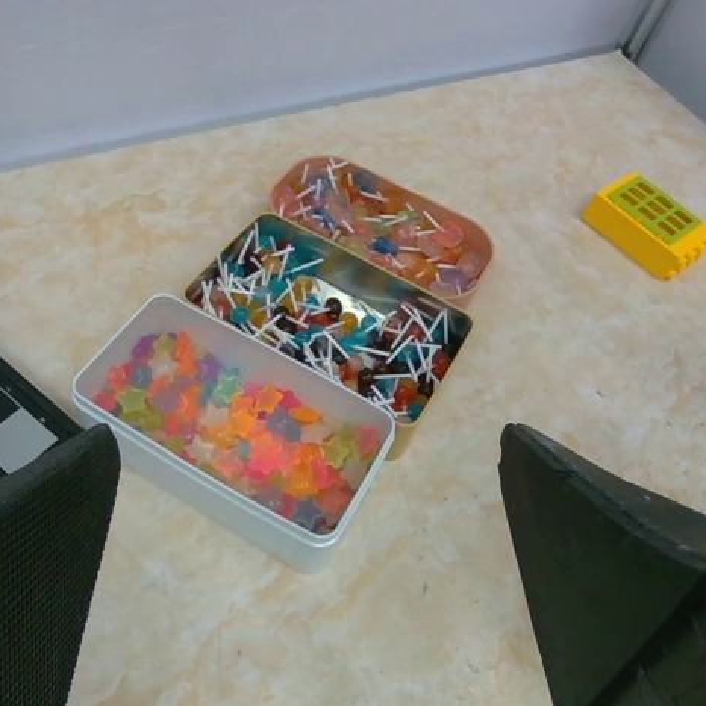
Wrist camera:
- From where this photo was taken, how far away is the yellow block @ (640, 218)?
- Roughly 594 millimeters.
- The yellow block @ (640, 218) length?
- It comes to about 103 millimeters.
